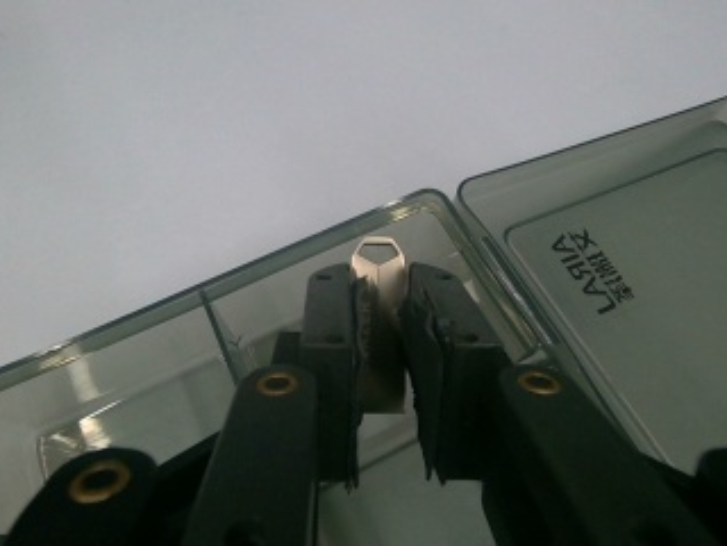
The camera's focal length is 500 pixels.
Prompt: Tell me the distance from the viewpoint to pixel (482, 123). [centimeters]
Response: 19.5

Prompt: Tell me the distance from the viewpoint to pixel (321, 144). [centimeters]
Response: 18.7

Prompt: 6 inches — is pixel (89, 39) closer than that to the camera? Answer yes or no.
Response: no

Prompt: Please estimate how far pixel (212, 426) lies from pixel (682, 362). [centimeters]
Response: 14.0

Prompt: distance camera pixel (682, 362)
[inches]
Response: 6.0

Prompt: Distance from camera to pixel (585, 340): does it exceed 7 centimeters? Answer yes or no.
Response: yes

